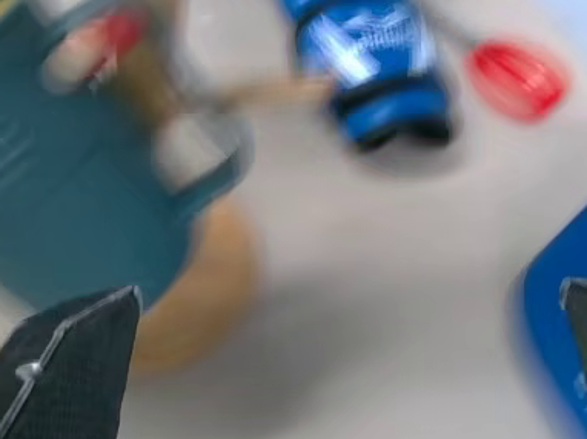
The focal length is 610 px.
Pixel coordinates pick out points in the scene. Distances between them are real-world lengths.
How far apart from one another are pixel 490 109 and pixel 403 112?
110 mm

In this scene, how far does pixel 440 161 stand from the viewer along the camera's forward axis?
0.374 m

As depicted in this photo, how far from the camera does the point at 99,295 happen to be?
9.0cm

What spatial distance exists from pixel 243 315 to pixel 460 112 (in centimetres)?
21.8

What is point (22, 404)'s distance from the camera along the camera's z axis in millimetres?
63

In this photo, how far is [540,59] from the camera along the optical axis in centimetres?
43.5

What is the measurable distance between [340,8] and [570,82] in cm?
20.2

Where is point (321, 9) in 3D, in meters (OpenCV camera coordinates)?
(0.017, -0.123, 0.359)

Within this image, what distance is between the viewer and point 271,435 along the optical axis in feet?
0.829

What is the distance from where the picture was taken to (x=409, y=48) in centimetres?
34.6

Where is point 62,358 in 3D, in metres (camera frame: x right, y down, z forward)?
(-0.028, 0.017, 0.072)

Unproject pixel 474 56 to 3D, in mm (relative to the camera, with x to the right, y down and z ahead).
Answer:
(128, -116, 433)

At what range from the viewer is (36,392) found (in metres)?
0.065

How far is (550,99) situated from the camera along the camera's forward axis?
1.383 feet

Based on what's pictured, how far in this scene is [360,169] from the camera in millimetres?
357

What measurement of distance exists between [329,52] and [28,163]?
22.7 cm

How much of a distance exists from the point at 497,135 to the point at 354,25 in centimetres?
12.3
